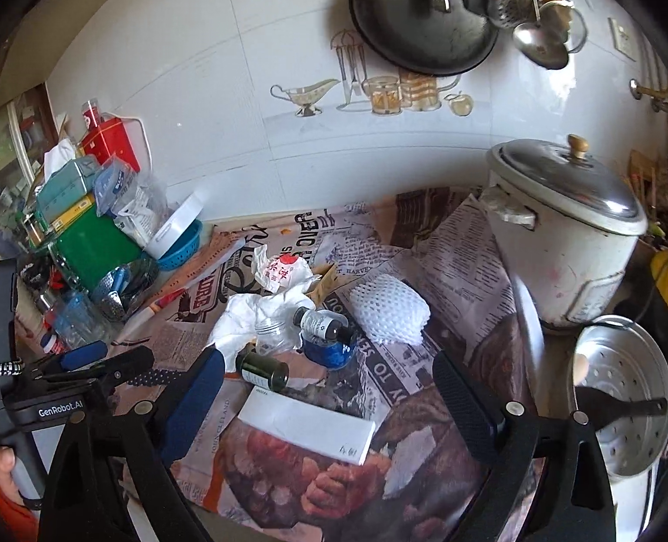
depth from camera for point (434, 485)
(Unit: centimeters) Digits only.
19.3
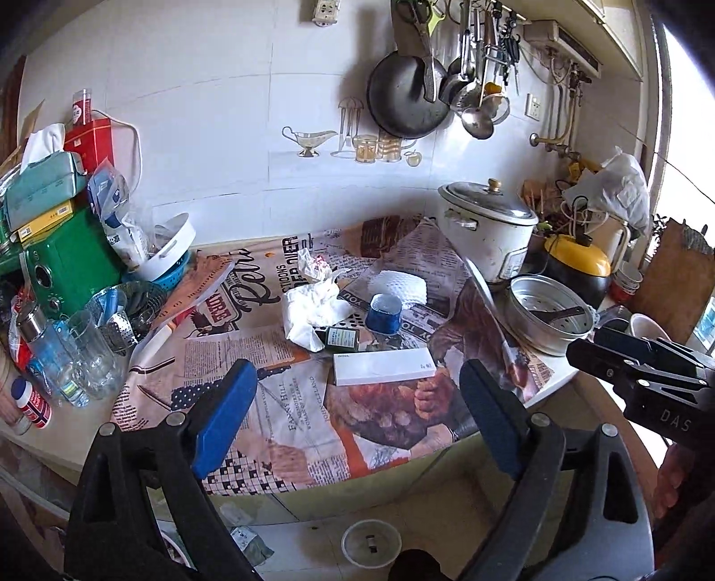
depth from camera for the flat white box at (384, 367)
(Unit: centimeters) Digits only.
40.9
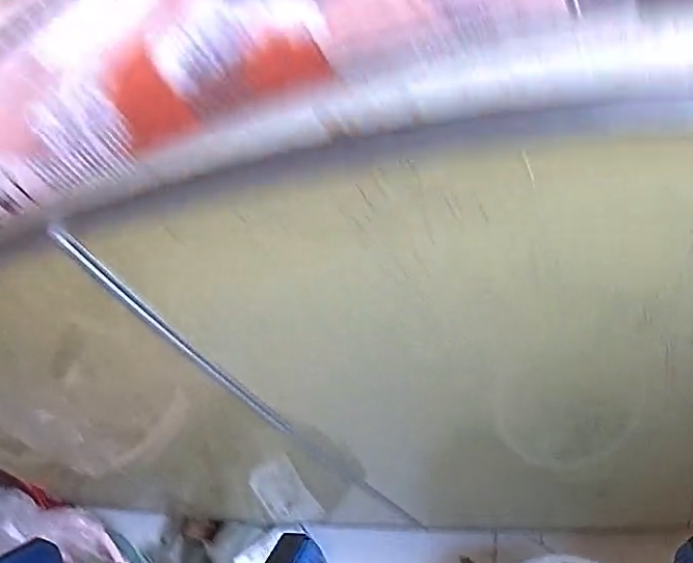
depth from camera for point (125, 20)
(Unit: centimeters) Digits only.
25.9
